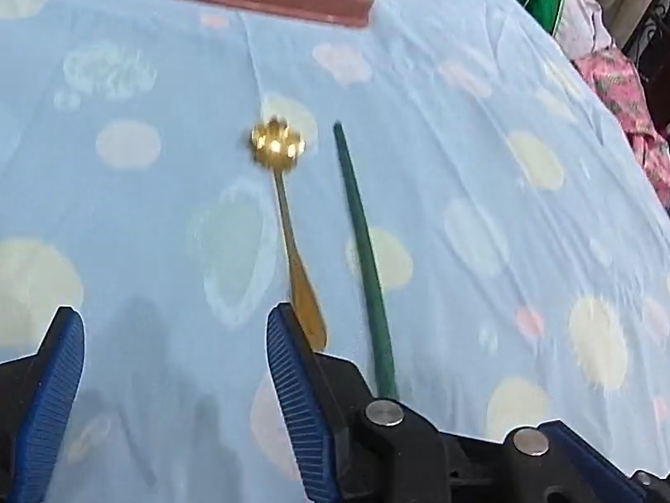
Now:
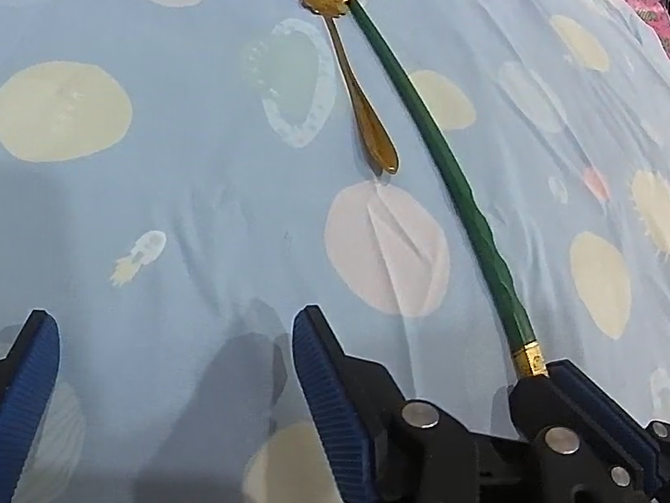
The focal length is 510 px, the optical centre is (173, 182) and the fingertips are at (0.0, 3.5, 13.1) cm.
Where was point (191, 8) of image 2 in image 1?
[143, 170]
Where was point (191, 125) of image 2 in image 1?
[136, 309]
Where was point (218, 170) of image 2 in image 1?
[158, 354]
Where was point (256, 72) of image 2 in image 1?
[200, 247]
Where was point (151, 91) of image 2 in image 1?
[101, 270]
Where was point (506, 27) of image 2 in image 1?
[458, 157]
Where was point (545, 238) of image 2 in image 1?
[466, 392]
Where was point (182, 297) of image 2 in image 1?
[124, 475]
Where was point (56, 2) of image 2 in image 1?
[15, 162]
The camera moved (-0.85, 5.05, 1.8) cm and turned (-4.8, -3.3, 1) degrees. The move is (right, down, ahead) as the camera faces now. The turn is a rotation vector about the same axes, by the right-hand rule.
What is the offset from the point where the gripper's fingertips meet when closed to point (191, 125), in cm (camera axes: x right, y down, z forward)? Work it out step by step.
Same point in image 1: (136, 309)
Lens distortion: small
With the camera's turn undone = (136, 309) rotated by (4.8, 3.3, -1) degrees = (168, 265)
Shift in y = 265 − 125 = 140 px
Pixels from centre = 265 − 182 = 83 px
Depth = (focal length × move down − pixels from centre × move ahead) ÷ shift = (510 × 5.05 − 83 × 1.8) ÷ 140 = (2575.5 − 149.4) ÷ 140 = 2426.1 ÷ 140 = 17.3 cm
Right of the camera = (x − centre x) × depth ÷ focal length = (191 − 173) × 17.3 ÷ 510 = 0.6 cm
Down from the camera = (y − centre y) × depth ÷ focal length = (125 − 182) × 17.3 ÷ 510 = -1.9 cm
From the fingertips = (right, down, depth) − fingertips = (0.6, -1.9, 17.3) − (0.0, 3.5, 13.1) = (0.6, -5.4, 4.2) cm
Between the fingers? no
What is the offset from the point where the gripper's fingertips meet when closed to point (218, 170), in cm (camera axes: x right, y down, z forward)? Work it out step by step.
Same point in image 1: (158, 354)
Lens distortion: small
With the camera's turn undone = (158, 354) rotated by (4.8, 3.3, -1) degrees = (190, 308)
Shift in y = 308 − 170 = 138 px
Pixels from centre = 308 − 182 = 126 px
Depth = (focal length × move down − pixels from centre × move ahead) ÷ shift = (510 × 5.05 − 126 × 1.8) ÷ 138 = (2575.5 − 226.8) ÷ 138 = 2348.7 ÷ 138 = 17.0 cm
Right of the camera = (x − centre x) × depth ÷ focal length = (218 − 173) × 17.0 ÷ 510 = 1.5 cm
Down from the camera = (y − centre y) × depth ÷ focal length = (170 − 182) × 17.0 ÷ 510 = -0.4 cm
From the fingertips = (right, down, depth) − fingertips = (1.5, -0.4, 17.0) − (0.0, 3.5, 13.1) = (1.5, -3.9, 3.9) cm
Between the fingers? no
